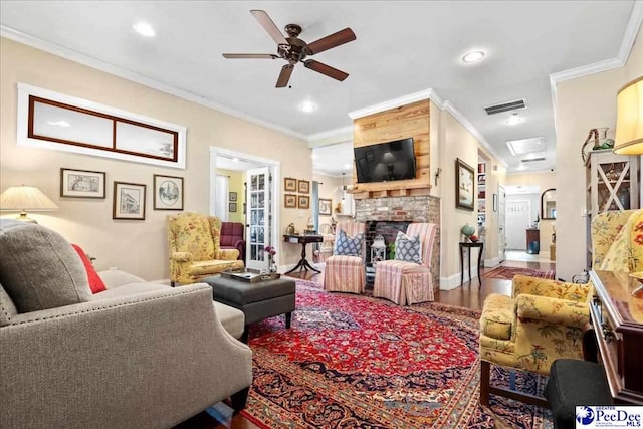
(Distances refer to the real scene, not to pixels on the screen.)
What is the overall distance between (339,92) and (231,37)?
5.48 feet

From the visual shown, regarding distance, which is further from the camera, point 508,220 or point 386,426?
point 508,220

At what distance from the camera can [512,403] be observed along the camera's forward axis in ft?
5.29

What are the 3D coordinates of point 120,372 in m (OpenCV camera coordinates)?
(-0.70, 0.55, 1.05)

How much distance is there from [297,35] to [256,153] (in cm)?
273

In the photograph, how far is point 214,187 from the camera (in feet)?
15.6

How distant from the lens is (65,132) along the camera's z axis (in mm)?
3348

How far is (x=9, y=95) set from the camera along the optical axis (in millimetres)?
2955

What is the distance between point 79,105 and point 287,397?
152 inches

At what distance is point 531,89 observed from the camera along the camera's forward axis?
402cm

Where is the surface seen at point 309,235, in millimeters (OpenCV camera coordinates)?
(-224, 409, 5809)

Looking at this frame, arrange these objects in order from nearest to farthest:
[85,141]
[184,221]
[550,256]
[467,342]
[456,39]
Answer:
[467,342]
[456,39]
[85,141]
[184,221]
[550,256]

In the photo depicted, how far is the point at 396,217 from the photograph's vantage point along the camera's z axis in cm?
450

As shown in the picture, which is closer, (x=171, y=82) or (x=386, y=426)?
(x=386, y=426)

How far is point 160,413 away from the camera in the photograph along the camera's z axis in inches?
45.6

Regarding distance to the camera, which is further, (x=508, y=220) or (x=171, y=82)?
(x=508, y=220)

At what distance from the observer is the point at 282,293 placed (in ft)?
8.58

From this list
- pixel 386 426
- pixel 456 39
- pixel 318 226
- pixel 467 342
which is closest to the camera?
pixel 386 426

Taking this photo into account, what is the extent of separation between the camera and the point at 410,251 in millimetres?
3902

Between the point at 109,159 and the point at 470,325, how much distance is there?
443 centimetres

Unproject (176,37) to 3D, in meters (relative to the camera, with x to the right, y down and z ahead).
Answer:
(-1.46, -1.78, 3.01)

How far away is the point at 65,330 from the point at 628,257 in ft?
7.42

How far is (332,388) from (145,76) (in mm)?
4224
